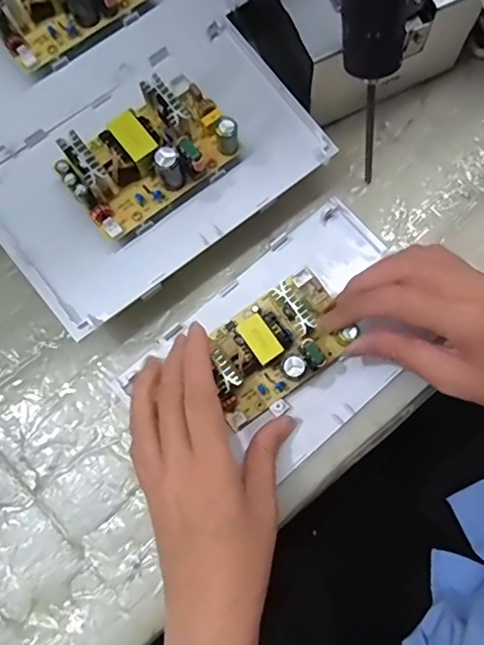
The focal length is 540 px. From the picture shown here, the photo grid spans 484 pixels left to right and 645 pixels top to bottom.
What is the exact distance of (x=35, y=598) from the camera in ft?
1.100

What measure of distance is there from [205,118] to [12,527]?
278mm

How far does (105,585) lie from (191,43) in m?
0.345

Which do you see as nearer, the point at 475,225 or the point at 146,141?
the point at 146,141

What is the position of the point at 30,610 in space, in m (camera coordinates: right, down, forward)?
(-0.128, 0.177, 0.333)

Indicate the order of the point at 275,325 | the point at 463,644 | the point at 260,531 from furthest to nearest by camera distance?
the point at 463,644 → the point at 275,325 → the point at 260,531

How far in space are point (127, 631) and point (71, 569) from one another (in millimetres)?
51

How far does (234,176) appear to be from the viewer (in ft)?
1.131

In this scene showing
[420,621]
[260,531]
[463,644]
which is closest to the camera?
[260,531]

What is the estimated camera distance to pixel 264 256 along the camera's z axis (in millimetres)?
373

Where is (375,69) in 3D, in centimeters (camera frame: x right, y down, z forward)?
(7.5, -14.1, 30.3)

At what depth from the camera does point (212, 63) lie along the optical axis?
1.170 ft

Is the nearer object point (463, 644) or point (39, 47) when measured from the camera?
point (39, 47)

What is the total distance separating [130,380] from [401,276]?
180mm

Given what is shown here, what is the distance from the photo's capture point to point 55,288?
33.0 cm

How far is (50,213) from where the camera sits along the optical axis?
341 mm

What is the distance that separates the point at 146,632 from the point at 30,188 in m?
0.278

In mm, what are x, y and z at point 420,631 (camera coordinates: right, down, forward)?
(152, 261, 435)

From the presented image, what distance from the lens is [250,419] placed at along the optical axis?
0.339 metres

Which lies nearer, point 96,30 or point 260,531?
point 260,531

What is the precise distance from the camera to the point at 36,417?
361 mm

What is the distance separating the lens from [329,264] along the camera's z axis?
14.37 inches

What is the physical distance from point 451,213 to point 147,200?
207 mm
